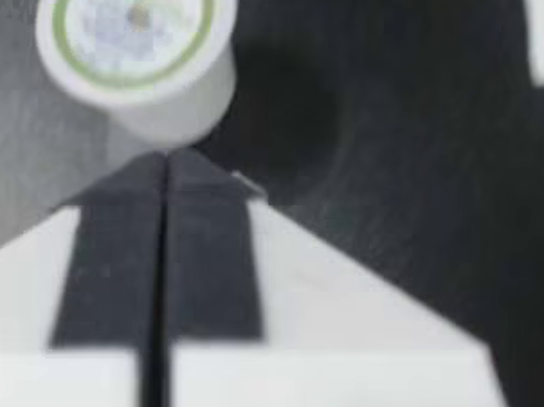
What's the z-distance of the surface at (x=172, y=53) from the camera? Tell me briefly. Its depth is about 0.271 m.
depth from camera for the surface at (x=229, y=123)
Tell me briefly. 0.301 m from the camera.
What's the range from the camera to the surface at (x=521, y=119)? Tell me briefly. I'd say 0.291 m.
If you measured straight from the surface at (x=229, y=123) to the surface at (x=244, y=24) with a ruler, what would you get? Tell me briefly. Roughly 0.029 m in a straight line.
Looking at this photo, what's the depth of the surface at (x=503, y=47)? Tell me briefly. Close to 0.298 m.
What depth does the camera see the surface at (x=244, y=24) at? Tell me briefly. 0.311 m from the camera.
From the surface at (x=400, y=198), how far is the surface at (x=172, y=53)? Tell me briefly. Estimated: 0.067 m.
Please tell me the depth of the surface at (x=400, y=198) as seen from the camera. Tell me briefly. I'd say 0.289 m.
